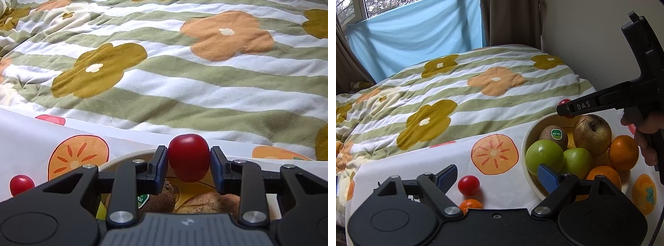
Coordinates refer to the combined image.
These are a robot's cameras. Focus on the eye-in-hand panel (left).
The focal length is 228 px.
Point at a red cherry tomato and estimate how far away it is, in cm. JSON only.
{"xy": [188, 157], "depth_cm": 13.2}
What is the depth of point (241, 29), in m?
0.680
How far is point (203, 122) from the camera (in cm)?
47.3
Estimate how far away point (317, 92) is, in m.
0.482
